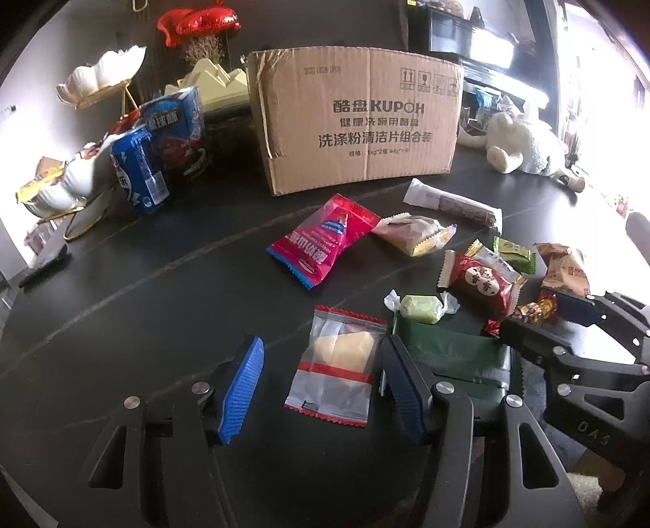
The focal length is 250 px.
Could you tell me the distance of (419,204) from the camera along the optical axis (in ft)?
0.767

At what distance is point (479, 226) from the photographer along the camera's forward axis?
21.4 cm

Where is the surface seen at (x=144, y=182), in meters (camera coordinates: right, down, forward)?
(-0.215, -0.113, 0.230)

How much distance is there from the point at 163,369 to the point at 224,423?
10.3 cm

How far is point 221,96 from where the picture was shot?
0.329m

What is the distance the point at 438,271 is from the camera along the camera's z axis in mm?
177

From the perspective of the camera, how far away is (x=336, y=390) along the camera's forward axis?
12.1 centimetres

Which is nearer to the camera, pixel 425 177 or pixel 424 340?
pixel 424 340

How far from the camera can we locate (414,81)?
18.0 cm

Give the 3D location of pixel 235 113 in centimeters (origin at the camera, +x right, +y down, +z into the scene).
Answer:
(-13.0, -24.4, 30.1)

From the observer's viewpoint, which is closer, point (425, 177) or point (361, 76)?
point (361, 76)

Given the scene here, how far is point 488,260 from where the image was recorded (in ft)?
0.556

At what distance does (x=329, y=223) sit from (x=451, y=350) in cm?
11.6

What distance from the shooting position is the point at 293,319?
15.6 centimetres

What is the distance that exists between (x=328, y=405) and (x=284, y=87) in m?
0.233

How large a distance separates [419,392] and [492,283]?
114 millimetres

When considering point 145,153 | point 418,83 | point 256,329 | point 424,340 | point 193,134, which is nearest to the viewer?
point 424,340

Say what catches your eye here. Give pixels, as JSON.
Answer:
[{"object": "clear packet", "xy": [337, 366]}]
